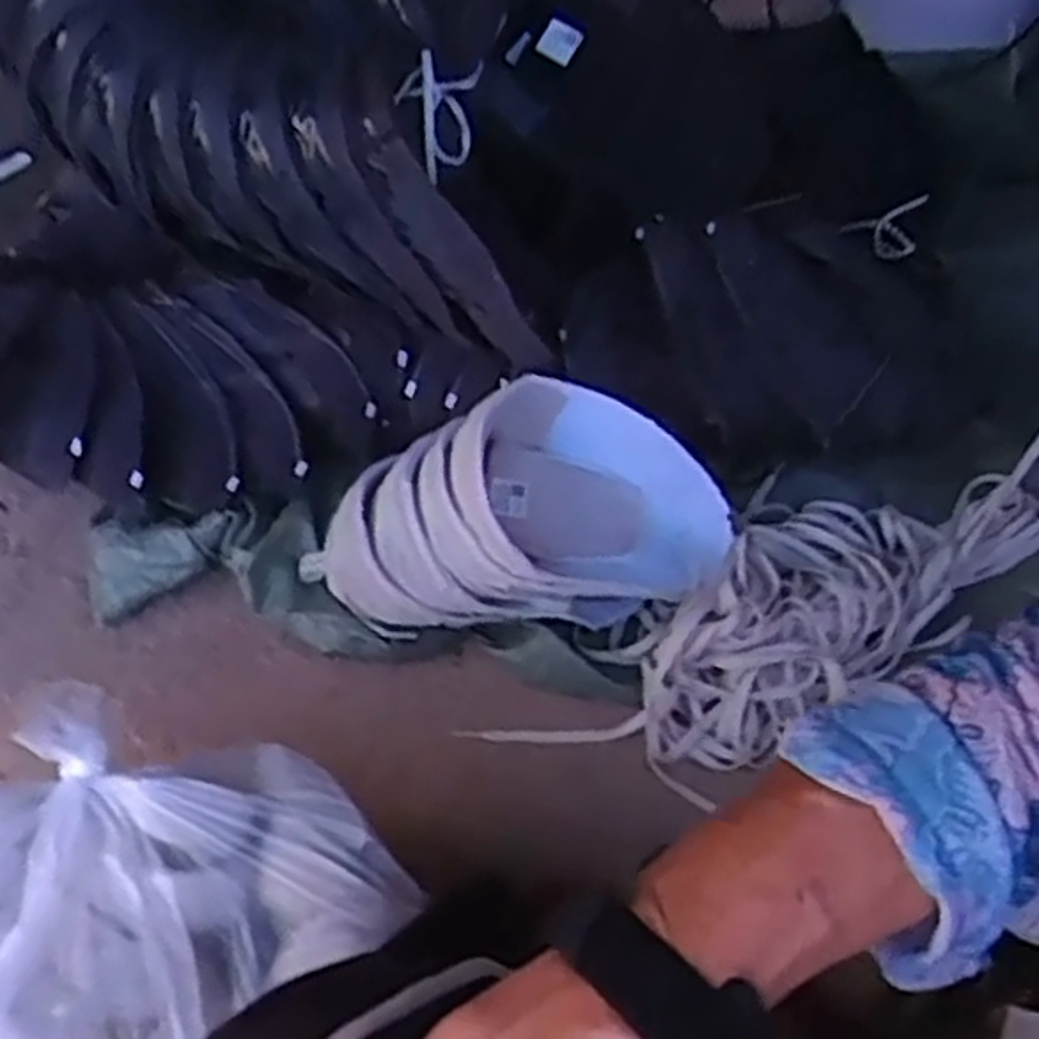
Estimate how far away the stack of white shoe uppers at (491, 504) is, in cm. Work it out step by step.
Edges: (302, 561), (734, 542)
True size ≈ 29.7 cm
Size in the image = √((734 − 302)² + (561 − 542)²) = 432 px
Focal length ≈ 1110 px
Depth = focal length × true size ÷ size in the image = 1110 × 29.7 ÷ 432 = 76.3 cm
